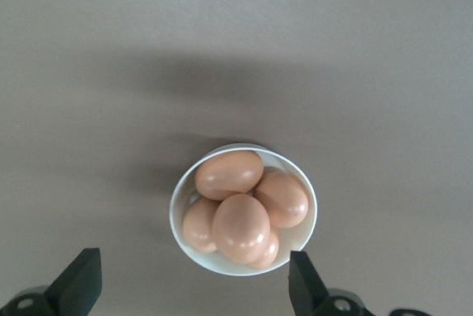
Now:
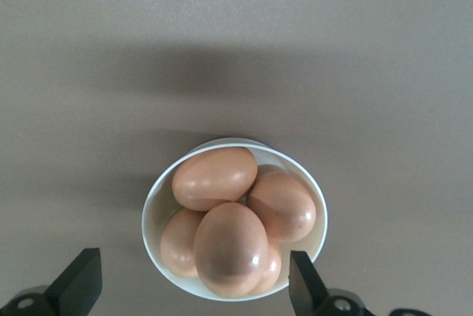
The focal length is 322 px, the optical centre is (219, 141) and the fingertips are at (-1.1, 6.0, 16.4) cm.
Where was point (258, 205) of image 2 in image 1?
[262, 196]
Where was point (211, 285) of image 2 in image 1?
[223, 261]
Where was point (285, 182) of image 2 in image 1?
[285, 180]
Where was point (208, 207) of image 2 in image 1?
[223, 197]
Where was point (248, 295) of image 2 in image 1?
[252, 270]
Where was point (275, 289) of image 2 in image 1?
[273, 266]
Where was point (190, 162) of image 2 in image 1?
[210, 161]
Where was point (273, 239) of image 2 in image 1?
[273, 224]
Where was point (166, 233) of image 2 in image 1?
[188, 217]
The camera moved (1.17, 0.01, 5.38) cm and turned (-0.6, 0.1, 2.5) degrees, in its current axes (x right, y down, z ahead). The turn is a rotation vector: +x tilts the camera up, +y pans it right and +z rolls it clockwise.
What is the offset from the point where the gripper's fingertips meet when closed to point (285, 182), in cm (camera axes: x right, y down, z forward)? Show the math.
Match in image 1: (285, 180)
Lens distortion: small
Corrected for the turn = (285, 180) rotated by (0.6, -0.1, -2.5) degrees = (286, 174)
Shift in y = 174 - 182 = -8 px, too small to triangulate
Depth by eye ≈ 20.4 cm
Right of the camera = (x - centre x) * depth / focal length = (285 - 219) * 20.4 / 322 = 4.2 cm
Down from the camera = (y - centre y) * depth / focal length = (182 - 141) * 20.4 / 322 = 2.6 cm
From the fingertips = (right, down, depth) - fingertips = (4.2, 2.6, 20.4) - (-1.1, 6.0, 16.4) = (5.3, -3.4, 4.0) cm
Between the fingers? no
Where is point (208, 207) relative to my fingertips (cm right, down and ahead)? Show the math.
Match in image 1: (223, 197)
Lens distortion: small
Corrected for the turn = (223, 197) rotated by (0.6, -0.1, -2.5) degrees = (225, 193)
Shift in x = 225 - 208 = 17 px
Pixels from centre = 225 - 219 = 6 px
Depth = (focal length * move right - pixels from centre * move ahead) / shift = (322 * 1.17 - 6 * 5.38) / 17 = (376.74 - 32.28) / 17 = 344.46 / 17 = 20.3 cm
Right of the camera = (x - centre x) * depth / focal length = (208 - 219) * 20.3 / 322 = -0.7 cm
Down from the camera = (y - centre y) * depth / focal length = (207 - 141) * 20.3 / 322 = 4.2 cm
From the fingertips = (right, down, depth) - fingertips = (-0.7, 4.2, 20.3) - (-1.1, 6.0, 16.4) = (0.4, -1.8, 3.9) cm
Between the fingers? no
